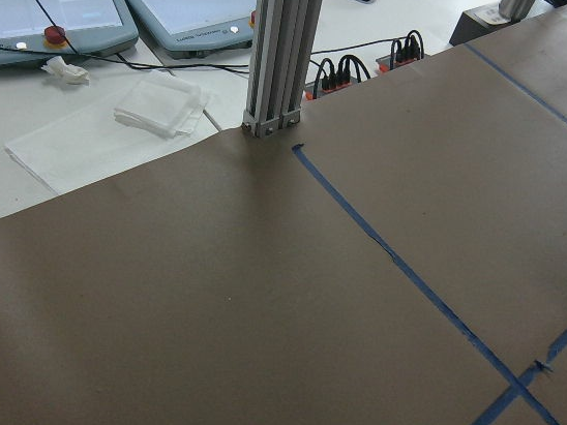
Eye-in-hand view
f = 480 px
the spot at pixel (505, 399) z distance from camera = 42.3 cm
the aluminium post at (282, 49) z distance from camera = 48.8 cm
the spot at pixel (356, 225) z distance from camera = 51.9 cm
